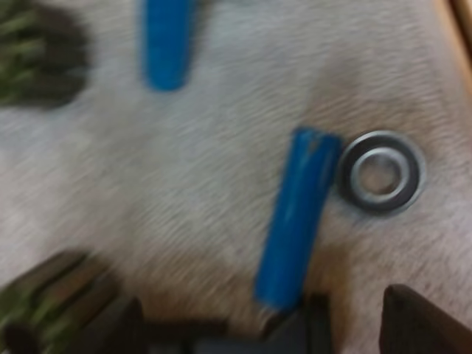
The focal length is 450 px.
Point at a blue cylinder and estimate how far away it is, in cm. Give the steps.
Pixel: (310, 169)
Edges: (274, 307), (320, 131)
Size in pixels = √((320 - 274)² + (307 - 131)²) = 182 px
Actual size ≈ 6.8 cm
Distance = focal length · actual size / size in pixels = 450 · 6.8 / 182 = 16.8 cm
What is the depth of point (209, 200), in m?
0.175
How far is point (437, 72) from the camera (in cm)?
15.6
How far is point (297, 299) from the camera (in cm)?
17.0
